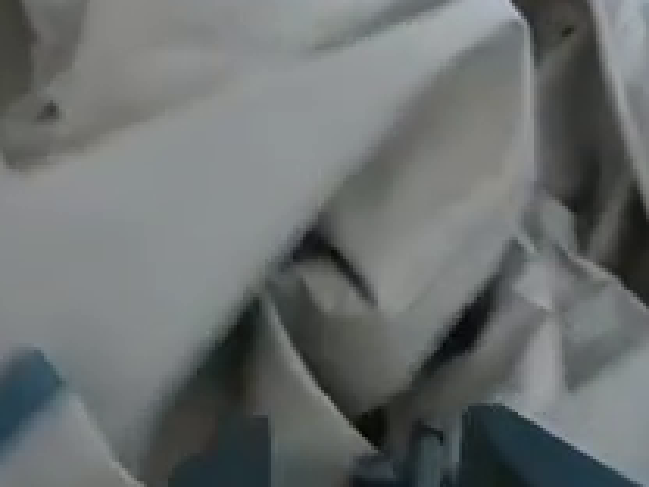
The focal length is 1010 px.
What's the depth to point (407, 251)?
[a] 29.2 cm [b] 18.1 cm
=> [b]
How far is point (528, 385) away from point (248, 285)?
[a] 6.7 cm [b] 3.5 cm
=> [a]
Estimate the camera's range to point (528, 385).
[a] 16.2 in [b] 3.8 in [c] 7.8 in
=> [c]
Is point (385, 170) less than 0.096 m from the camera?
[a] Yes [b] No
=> [b]
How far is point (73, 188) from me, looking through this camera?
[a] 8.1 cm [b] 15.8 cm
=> [b]
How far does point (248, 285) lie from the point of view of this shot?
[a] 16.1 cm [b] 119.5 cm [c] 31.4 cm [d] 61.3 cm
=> [a]
